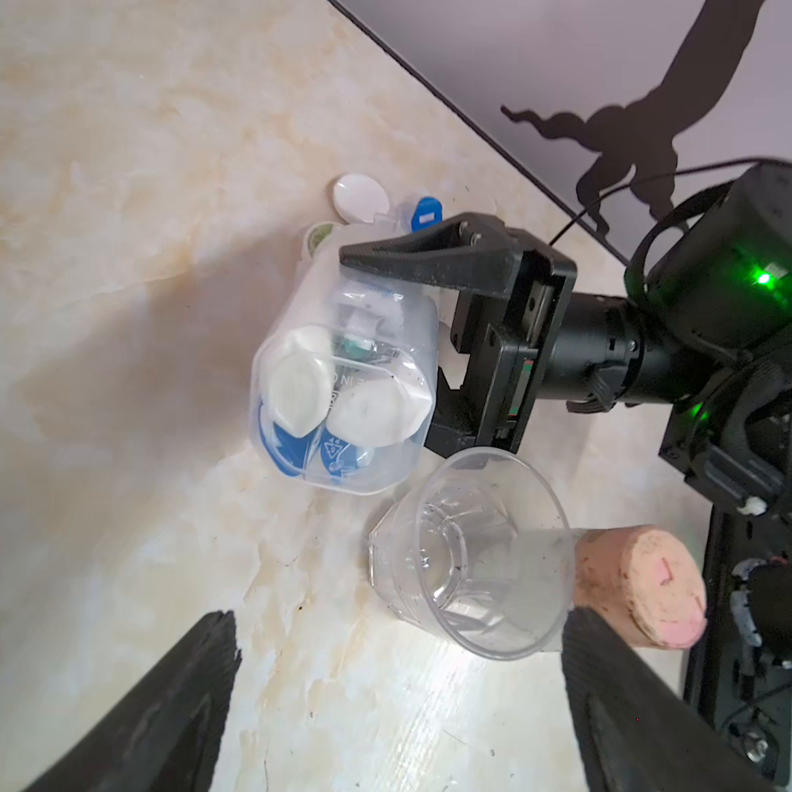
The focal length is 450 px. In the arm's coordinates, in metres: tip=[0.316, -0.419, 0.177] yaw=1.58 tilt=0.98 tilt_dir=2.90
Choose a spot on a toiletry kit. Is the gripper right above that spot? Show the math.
Toiletry kit: pixel (301, 387)
Spot straight below the gripper: (286, 629)
Error right in the image ≈ -0.020 m (measured parallel to the ground, though from here the point appears right of the landing spot)
Error up in the image ≈ 0.071 m
Image right, in the arm's axes = (cos(yaw), sin(yaw)) = (cos(1.58), sin(1.58)) = (-0.009, 1.000)
Image up, in the arm's axes = (-sin(yaw), cos(yaw)) = (-1.000, -0.009)
Move = error right × image right + error up × image up = -0.020 × (-0.009, 1.000) + 0.071 × (-1.000, -0.009) = (-0.071, -0.021) m
Target = tip + move = (0.316, -0.419) + (-0.071, -0.021) = (0.245, -0.440) m
Length of the move = √((-0.071)² + (-0.021)²) = 0.074 m
Lined up (within 0.02 m)? 0.074 ≥ 0.02, so no
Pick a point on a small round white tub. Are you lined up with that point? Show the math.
Small round white tub: pixel (360, 198)
Spot straight below the gripper: (286, 629)
Error right in the image ≈ 0.027 m
Error up in the image ≈ 0.296 m
Image right, in the arm's axes = (cos(yaw), sin(yaw)) = (cos(1.58), sin(1.58)) = (-0.009, 1.000)
Image up, in the arm's axes = (-sin(yaw), cos(yaw)) = (-1.000, -0.009)
Move = error right × image right + error up × image up = 0.027 × (-0.009, 1.000) + 0.296 × (-1.000, -0.009) = (-0.296, 0.024) m
Target = tip + move = (0.316, -0.419) + (-0.296, 0.024) = (0.020, -0.395) m
Length of the move = √((-0.296)² + 0.024²) = 0.297 m
Lined up (within 0.02 m)? 0.297 ≥ 0.02, so no
